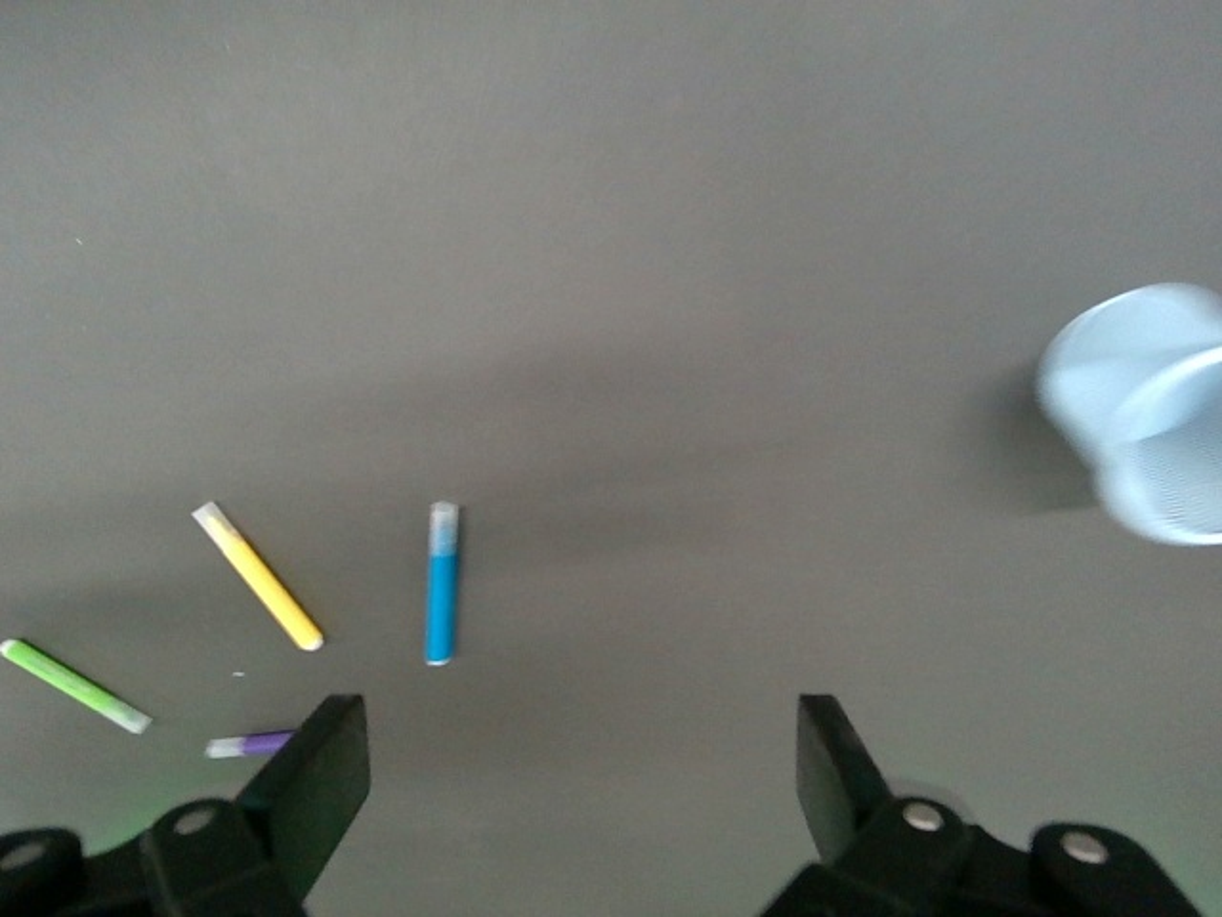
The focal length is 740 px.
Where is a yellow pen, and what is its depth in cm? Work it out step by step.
Location: (235, 549)
Edge pixels: (200, 506), (317, 648)
Size in pixels = √((317 - 200)² + (648 - 506)²) = 184 px
True size ≈ 13.1 cm
Depth = focal length · true size / size in pixels = 740 · 13.1 / 184 = 52.7 cm
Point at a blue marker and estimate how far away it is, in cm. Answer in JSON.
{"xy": [443, 514], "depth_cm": 47.5}
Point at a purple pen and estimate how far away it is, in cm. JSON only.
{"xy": [256, 740], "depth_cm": 60.8}
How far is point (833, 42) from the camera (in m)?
0.329
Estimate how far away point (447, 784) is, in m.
0.593
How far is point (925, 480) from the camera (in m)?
0.410
